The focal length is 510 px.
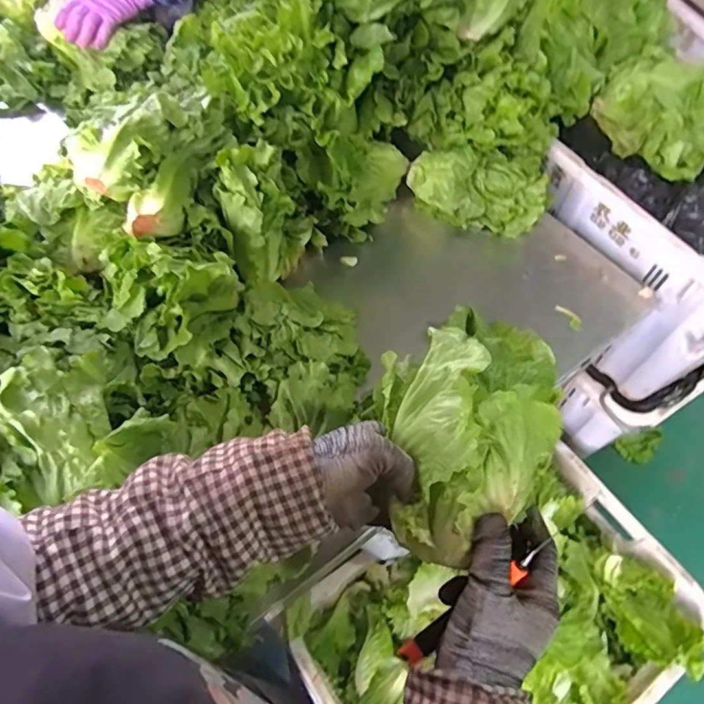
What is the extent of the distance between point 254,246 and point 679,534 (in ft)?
4.611

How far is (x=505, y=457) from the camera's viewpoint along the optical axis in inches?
13.91

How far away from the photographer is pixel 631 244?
0.806 meters

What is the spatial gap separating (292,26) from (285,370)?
41.6 centimetres

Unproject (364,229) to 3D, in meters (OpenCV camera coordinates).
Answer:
(0.020, -0.191, 0.789)

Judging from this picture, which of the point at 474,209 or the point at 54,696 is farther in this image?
the point at 474,209

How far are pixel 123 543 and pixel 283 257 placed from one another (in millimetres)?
467

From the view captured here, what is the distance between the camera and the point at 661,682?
34.06 inches

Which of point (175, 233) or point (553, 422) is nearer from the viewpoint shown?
point (553, 422)

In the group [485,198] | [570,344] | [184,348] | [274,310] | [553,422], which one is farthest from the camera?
[485,198]

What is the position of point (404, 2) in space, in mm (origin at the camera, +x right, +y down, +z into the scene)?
(69, -454, 654)

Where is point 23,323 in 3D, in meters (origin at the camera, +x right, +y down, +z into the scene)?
(-0.368, -0.032, 0.574)

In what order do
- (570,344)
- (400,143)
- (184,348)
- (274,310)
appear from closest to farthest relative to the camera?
(184,348)
(274,310)
(570,344)
(400,143)

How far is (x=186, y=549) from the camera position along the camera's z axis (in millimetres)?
329

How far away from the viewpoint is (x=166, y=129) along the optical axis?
62.0cm

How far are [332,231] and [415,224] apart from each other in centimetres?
15.6

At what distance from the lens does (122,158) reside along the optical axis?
57.5 cm

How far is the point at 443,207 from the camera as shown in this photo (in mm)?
831

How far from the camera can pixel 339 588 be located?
0.967 metres

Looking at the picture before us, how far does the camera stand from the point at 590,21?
0.828 m

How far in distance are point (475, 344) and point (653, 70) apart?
0.808 meters

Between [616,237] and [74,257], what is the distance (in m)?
0.801

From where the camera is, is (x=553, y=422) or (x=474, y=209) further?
(x=474, y=209)
